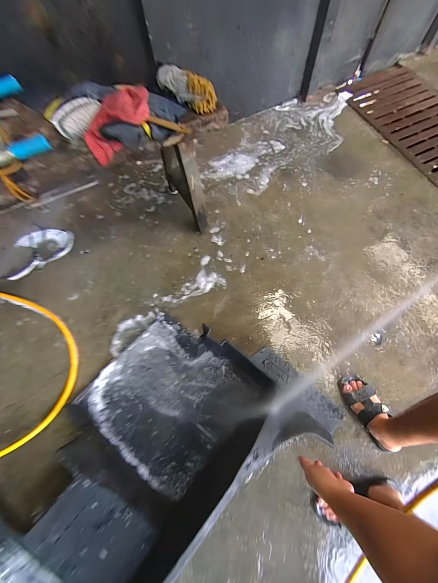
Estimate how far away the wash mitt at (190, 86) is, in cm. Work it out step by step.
Endpoints: (158, 68), (216, 107)
Real size ≈ 21.2 cm
Size in the image = √((216 - 158)² + (107 - 68)²) = 70 px
Focal length ≈ 250 px
Distance = focal length · real size / size in the image = 250 · 21.2 / 70 = 75.7 cm
